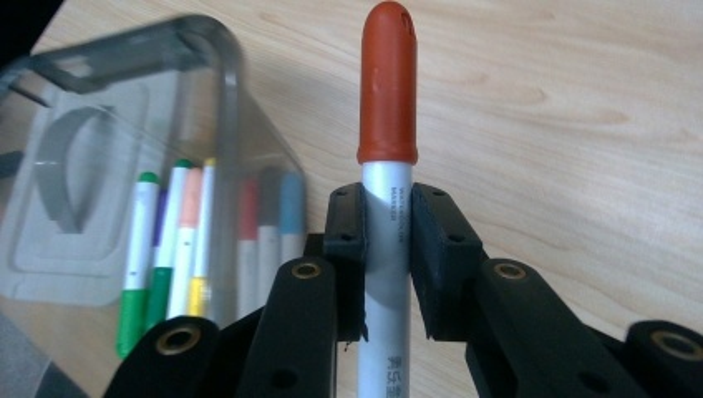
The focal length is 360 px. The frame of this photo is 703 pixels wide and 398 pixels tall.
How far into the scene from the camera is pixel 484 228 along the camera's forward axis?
236 millimetres

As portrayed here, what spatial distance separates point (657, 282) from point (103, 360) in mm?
389

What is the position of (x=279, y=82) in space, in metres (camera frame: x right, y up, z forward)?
(-0.062, 0.101, 0.311)

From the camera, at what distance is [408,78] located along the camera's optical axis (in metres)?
0.103

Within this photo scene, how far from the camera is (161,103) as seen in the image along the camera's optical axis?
0.797 feet

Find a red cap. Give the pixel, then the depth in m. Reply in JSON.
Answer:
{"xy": [388, 98], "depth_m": 0.101}

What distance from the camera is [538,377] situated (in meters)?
0.048

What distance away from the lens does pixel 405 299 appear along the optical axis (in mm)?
100

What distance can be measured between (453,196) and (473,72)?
0.317 ft

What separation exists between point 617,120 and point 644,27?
0.071m

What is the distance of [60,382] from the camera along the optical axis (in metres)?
0.290

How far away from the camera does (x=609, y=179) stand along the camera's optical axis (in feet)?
0.735

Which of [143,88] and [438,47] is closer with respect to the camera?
[143,88]

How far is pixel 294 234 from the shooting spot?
9.93 inches

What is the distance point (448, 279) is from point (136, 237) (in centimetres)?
26.2

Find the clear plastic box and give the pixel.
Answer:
(125, 141)

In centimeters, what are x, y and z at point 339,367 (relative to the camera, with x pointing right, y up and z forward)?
(-0.8, -11.1, 23.6)

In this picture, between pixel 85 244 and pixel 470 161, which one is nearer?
pixel 470 161

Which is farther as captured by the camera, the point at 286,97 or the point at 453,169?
the point at 286,97
